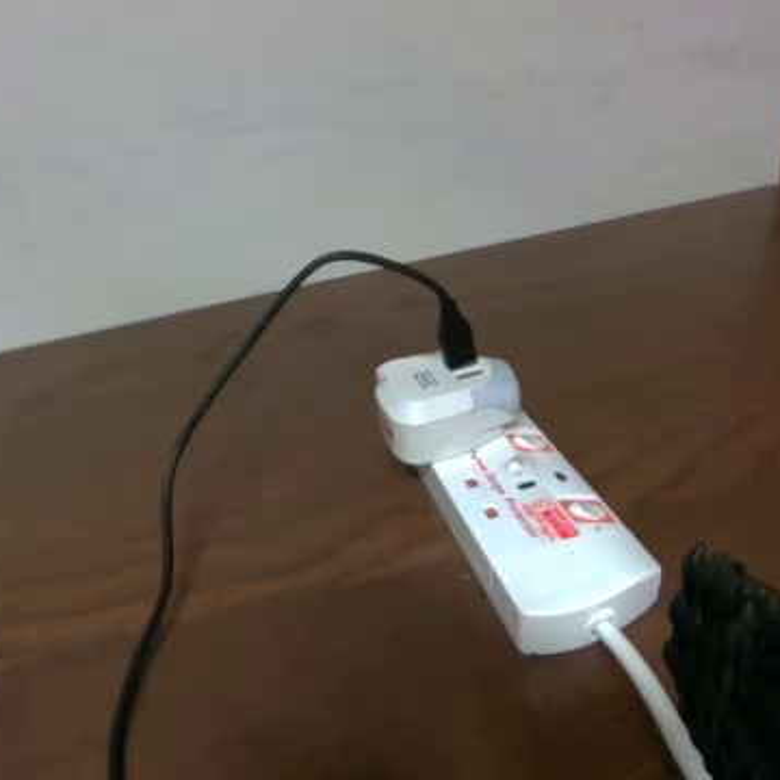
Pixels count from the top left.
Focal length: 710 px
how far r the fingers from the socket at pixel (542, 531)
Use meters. 0.229 m away.
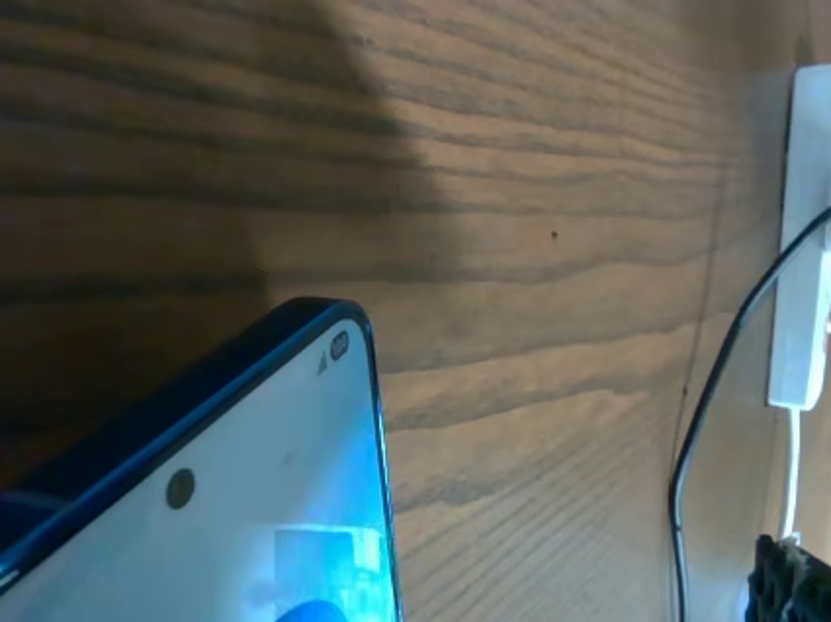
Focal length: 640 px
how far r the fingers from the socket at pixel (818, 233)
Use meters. 0.348 m away.
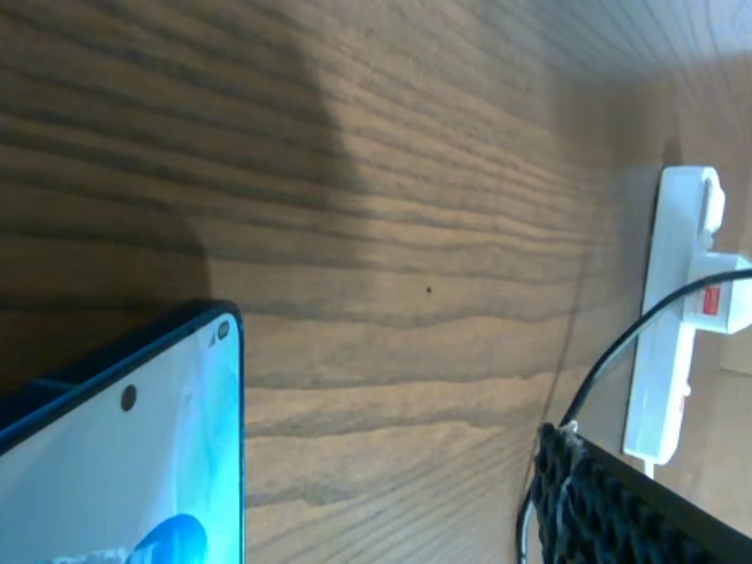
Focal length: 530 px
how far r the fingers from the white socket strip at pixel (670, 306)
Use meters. 0.341 m away.
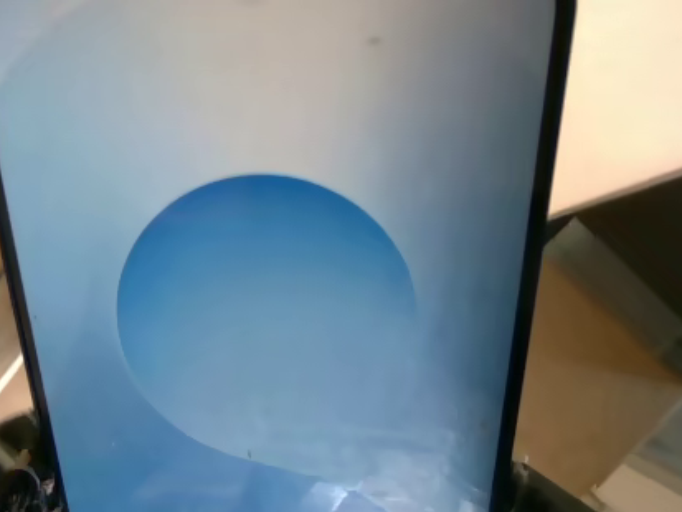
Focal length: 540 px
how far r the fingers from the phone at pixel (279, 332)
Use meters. 0.031 m away.
